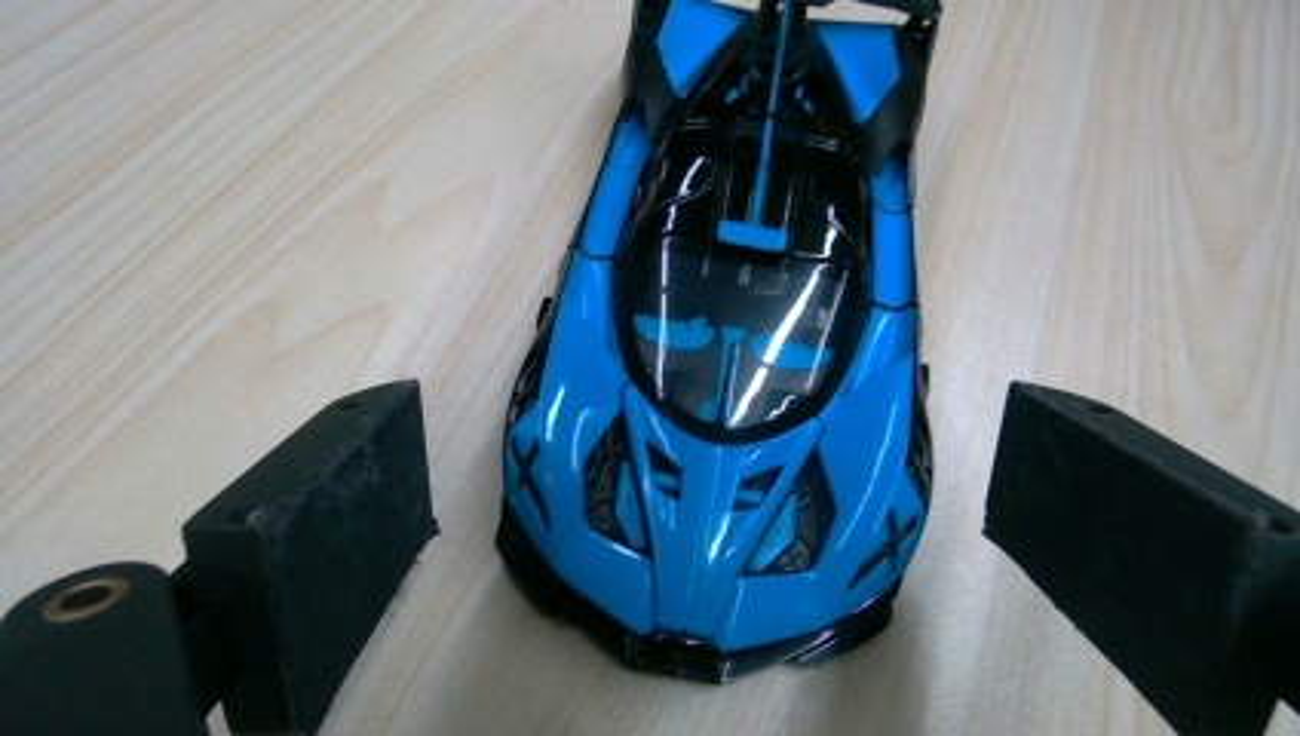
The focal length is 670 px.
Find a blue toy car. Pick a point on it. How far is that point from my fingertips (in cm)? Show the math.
Where the fingertips would meet: at (706, 412), depth ≈ 11.4 cm
Blue toy car: at (715, 507), depth ≈ 10.0 cm
Forward = object depth - fingertip depth = 10.0 - 11.4 = -1.4 cm
Right of the fingertips ≈ 0.0 cm
Down from the fingertips ≈ 1.4 cm
Straight-line distance = sqrt(forward^2 + right^2 + down^2) = sqrt((-1.4)^2 + 0.0^2 + 1.4^2) = 2.0 cm
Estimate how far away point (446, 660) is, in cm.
10.8
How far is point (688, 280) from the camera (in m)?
0.12
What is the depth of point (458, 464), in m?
0.12
